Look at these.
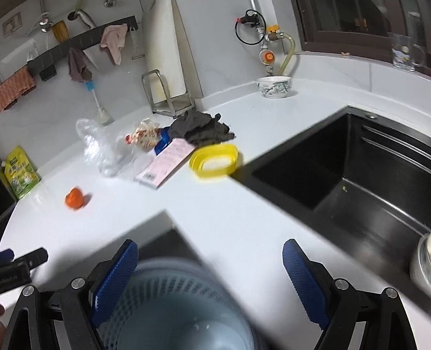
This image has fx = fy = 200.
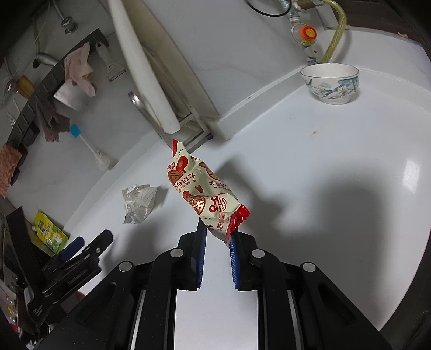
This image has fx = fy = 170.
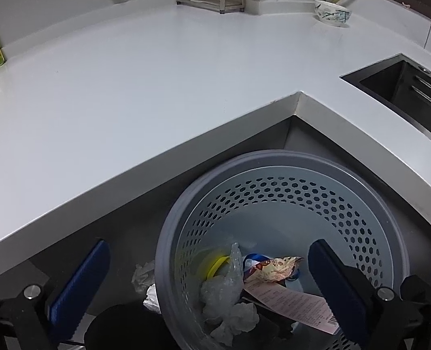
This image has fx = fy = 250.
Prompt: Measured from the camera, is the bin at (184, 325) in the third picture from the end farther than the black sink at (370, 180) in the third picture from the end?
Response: Nope

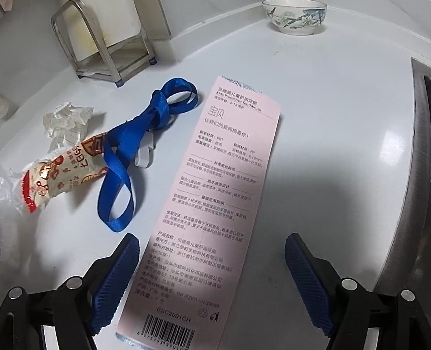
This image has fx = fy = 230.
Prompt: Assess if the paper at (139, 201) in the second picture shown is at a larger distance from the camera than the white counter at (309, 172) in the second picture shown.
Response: Yep

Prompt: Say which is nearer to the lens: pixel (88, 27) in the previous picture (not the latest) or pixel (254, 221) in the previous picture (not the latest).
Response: Looking at pixel (88, 27) in the previous picture (not the latest) and pixel (254, 221) in the previous picture (not the latest), the camera sits closer to pixel (254, 221) in the previous picture (not the latest).

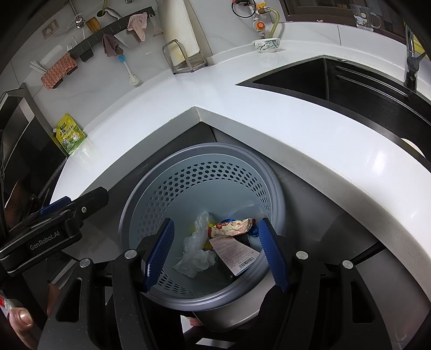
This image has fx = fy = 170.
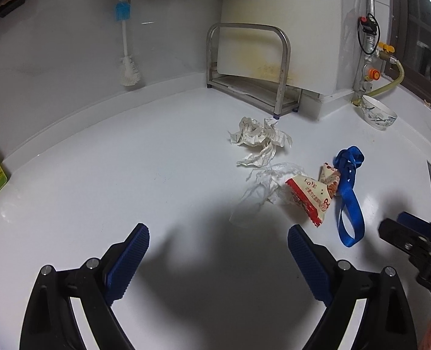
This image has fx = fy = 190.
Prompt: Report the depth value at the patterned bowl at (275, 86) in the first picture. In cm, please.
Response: The estimated depth of the patterned bowl at (275, 86) in the first picture from the camera is 52.3cm.

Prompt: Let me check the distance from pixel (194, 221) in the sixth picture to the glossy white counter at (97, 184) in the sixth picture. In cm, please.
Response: Pixel (194, 221) in the sixth picture and the glossy white counter at (97, 184) in the sixth picture are 14.0cm apart.

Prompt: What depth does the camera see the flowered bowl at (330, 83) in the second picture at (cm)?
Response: The flowered bowl at (330, 83) in the second picture has a depth from the camera of 17.6cm.

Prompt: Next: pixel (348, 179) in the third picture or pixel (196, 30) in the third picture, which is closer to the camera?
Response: Of pixel (196, 30) in the third picture and pixel (348, 179) in the third picture, the one nearer the lens is pixel (348, 179) in the third picture.

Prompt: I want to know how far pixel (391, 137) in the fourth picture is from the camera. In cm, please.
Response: Looking through the camera, pixel (391, 137) in the fourth picture is about 15.5cm away.

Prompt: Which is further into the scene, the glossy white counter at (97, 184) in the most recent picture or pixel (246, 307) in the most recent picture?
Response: Of the glossy white counter at (97, 184) in the most recent picture and pixel (246, 307) in the most recent picture, the one with the larger depth is the glossy white counter at (97, 184) in the most recent picture.

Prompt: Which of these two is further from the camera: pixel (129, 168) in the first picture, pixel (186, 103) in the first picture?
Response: Of pixel (129, 168) in the first picture and pixel (186, 103) in the first picture, the one with the larger depth is pixel (186, 103) in the first picture.

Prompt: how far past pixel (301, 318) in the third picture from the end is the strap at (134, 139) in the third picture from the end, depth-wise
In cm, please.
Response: The additional distance from the camera to the strap at (134, 139) in the third picture from the end, beyond pixel (301, 318) in the third picture from the end, is 8.0cm.

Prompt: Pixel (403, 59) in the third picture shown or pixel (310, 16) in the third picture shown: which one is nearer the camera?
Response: The nearer to the camera, of pixel (403, 59) in the third picture shown and pixel (310, 16) in the third picture shown, is pixel (403, 59) in the third picture shown.

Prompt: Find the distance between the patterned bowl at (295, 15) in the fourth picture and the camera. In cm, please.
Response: From where the picture was taken, the patterned bowl at (295, 15) in the fourth picture is about 27.9cm away.

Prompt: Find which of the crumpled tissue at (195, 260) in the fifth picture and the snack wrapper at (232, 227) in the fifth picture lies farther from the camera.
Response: Comparing the snack wrapper at (232, 227) in the fifth picture and the crumpled tissue at (195, 260) in the fifth picture, the more distant object is the snack wrapper.

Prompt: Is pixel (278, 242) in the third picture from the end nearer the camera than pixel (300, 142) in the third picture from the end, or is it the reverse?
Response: Between pixel (278, 242) in the third picture from the end and pixel (300, 142) in the third picture from the end, the one more in the foreground is pixel (278, 242) in the third picture from the end.

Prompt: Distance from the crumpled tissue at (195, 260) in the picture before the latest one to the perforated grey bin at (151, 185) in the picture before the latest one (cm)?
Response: Between the perforated grey bin at (151, 185) in the picture before the latest one and the crumpled tissue at (195, 260) in the picture before the latest one, the distance is 18.5cm.

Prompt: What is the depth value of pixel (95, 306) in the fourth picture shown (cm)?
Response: The distance between the lens and pixel (95, 306) in the fourth picture shown is 6.0cm.

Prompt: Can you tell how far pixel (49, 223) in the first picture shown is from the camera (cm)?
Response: Pixel (49, 223) in the first picture shown lies at roughly 28.5cm from the camera.

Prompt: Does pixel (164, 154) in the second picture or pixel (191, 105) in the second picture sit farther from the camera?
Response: Of pixel (164, 154) in the second picture and pixel (191, 105) in the second picture, the more distant from the viewpoint is pixel (164, 154) in the second picture.

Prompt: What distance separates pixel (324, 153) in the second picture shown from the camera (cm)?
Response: Seen from the camera, pixel (324, 153) in the second picture shown lies at a depth of 17.1cm.

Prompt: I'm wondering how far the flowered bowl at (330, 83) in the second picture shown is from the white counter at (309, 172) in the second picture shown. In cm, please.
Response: From the white counter at (309, 172) in the second picture shown to the flowered bowl at (330, 83) in the second picture shown it is 16.0cm.

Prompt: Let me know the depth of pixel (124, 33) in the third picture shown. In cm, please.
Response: The estimated depth of pixel (124, 33) in the third picture shown from the camera is 42.8cm.

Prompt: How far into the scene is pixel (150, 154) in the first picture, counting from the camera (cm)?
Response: The scene depth at pixel (150, 154) in the first picture is 40.8cm.

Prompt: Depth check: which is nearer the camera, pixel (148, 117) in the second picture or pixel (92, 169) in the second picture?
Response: Measured from the camera, the closer of pixel (148, 117) in the second picture and pixel (92, 169) in the second picture is pixel (148, 117) in the second picture.

